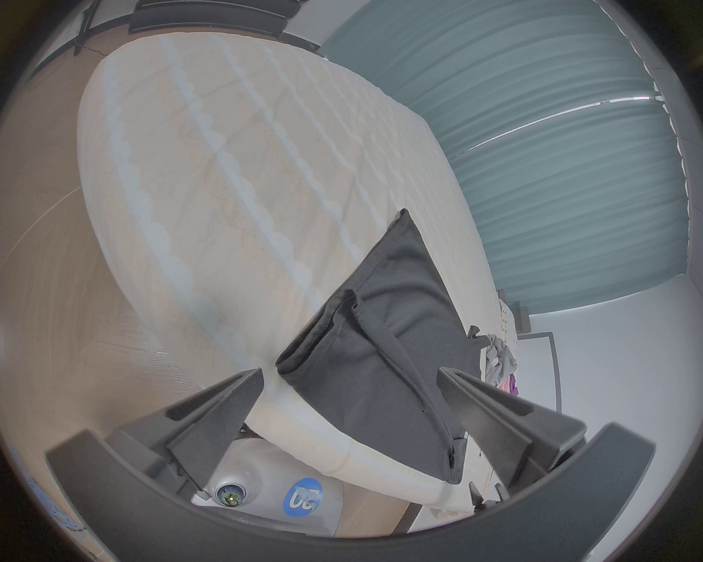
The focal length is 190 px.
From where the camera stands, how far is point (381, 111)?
420 mm

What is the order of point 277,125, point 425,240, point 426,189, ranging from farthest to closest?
point 426,189 > point 425,240 > point 277,125

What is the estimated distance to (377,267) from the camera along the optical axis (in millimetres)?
230

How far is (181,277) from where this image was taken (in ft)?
0.323

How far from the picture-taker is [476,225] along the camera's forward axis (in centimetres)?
142.9

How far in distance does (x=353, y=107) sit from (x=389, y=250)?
12.71 inches

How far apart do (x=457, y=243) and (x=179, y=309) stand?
684mm

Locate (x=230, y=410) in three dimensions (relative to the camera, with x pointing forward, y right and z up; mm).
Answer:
(60, -49, -53)

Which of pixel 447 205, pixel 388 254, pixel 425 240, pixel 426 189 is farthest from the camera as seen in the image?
pixel 447 205

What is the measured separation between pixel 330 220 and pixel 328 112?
21.3cm

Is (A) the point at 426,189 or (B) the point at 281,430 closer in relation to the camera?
(B) the point at 281,430

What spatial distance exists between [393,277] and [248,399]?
0.692 ft

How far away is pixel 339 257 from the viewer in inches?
7.73

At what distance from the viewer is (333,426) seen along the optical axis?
0.153m

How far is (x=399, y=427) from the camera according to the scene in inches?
8.01

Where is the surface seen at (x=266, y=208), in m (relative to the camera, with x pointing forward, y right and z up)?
(0.147, -0.071, 0.061)

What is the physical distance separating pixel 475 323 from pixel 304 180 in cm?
67.0

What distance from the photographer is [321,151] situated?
0.681 feet

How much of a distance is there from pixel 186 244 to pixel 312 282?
104 mm

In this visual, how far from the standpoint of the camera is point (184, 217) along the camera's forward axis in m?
0.102

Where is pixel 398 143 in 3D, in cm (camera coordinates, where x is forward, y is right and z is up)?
(42.1, 12.5, 35.8)

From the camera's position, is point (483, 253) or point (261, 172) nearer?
point (261, 172)

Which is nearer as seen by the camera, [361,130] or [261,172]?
[261,172]
